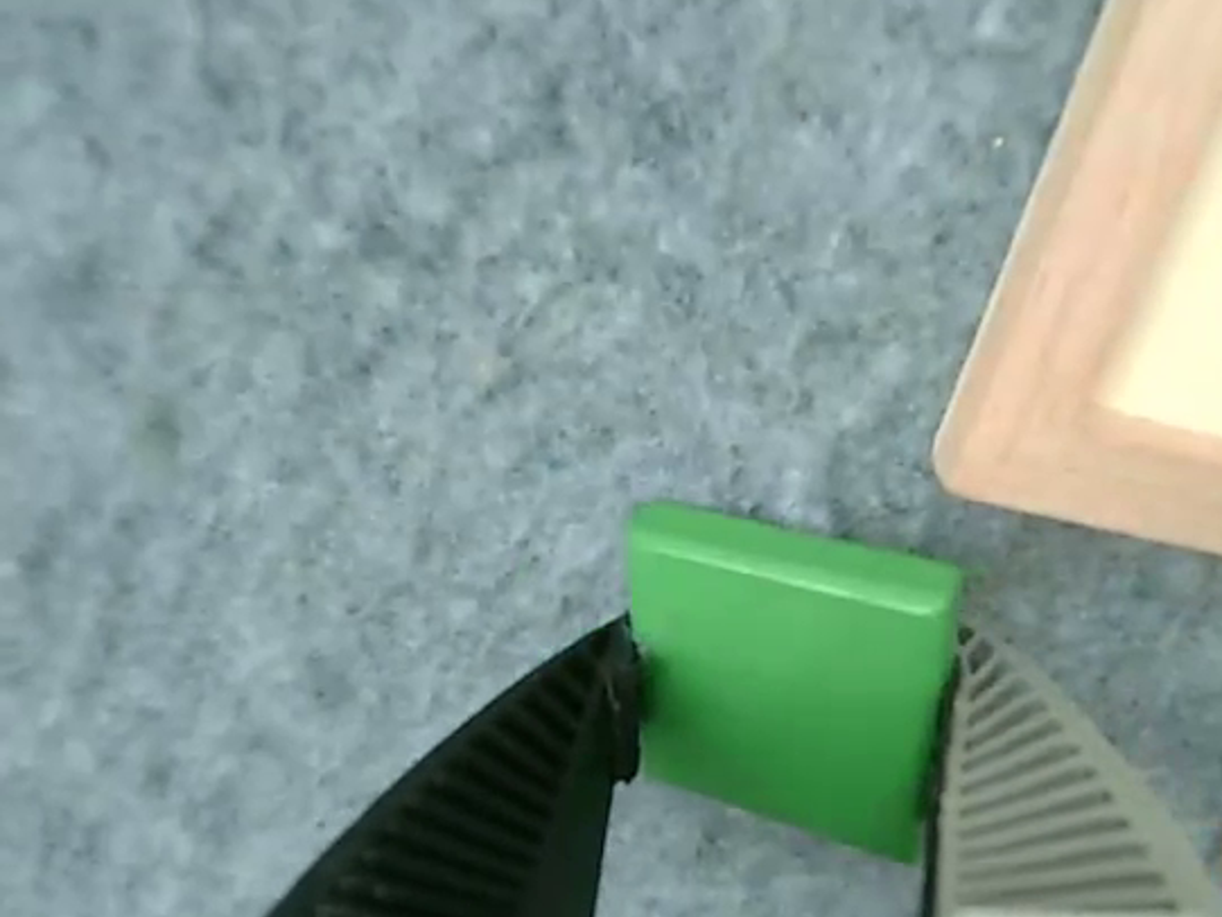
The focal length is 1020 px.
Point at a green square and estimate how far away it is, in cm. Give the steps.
Location: (796, 649)
Opposite edges: (645, 651), (936, 714)
Span in the image = √((936 - 645)² + (714 - 651)²) = 298 px
Actual span ≈ 3.3 cm
Distance from the camera = focal length · actual span / span in the image = 1020 · 3.3 / 298 = 11.3 cm
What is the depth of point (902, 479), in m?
0.11
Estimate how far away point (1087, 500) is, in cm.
10.5
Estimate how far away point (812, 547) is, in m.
0.11
